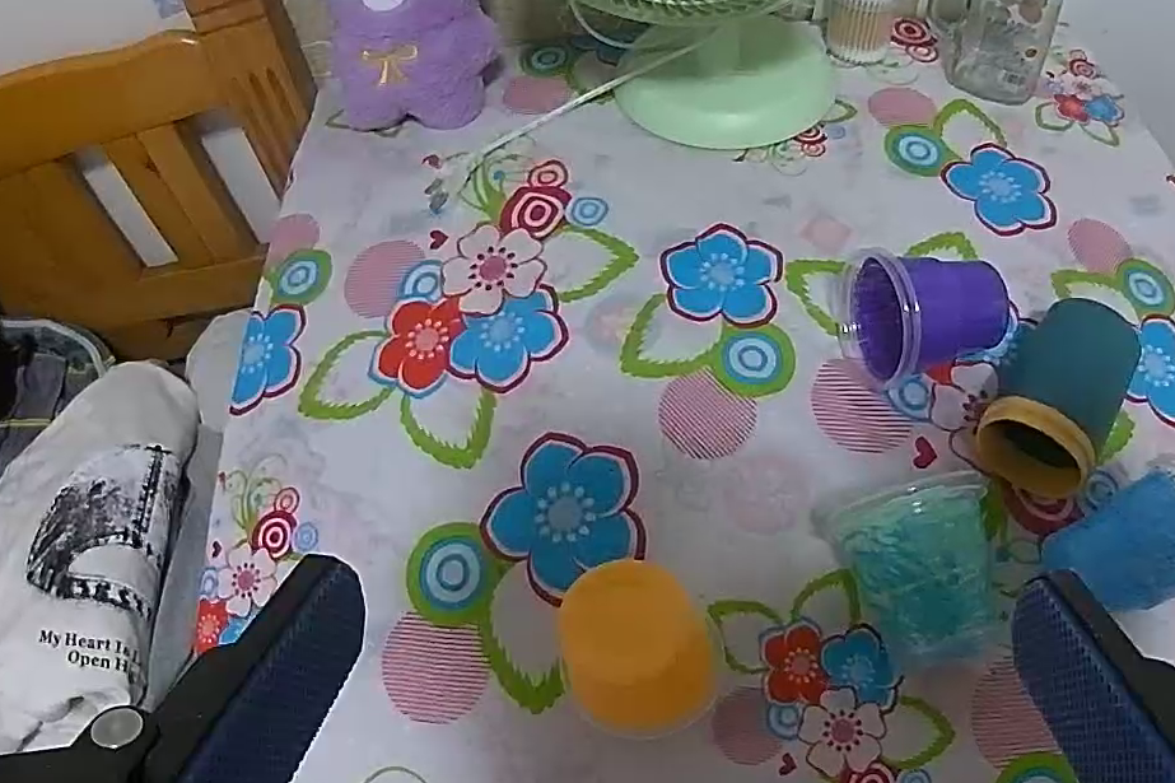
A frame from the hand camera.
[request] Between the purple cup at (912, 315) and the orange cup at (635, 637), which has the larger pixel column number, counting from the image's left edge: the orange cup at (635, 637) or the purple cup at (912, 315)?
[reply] the purple cup
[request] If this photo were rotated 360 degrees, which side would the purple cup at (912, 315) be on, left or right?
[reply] right
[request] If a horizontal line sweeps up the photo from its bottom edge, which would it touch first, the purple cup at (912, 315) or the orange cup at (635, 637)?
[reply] the orange cup
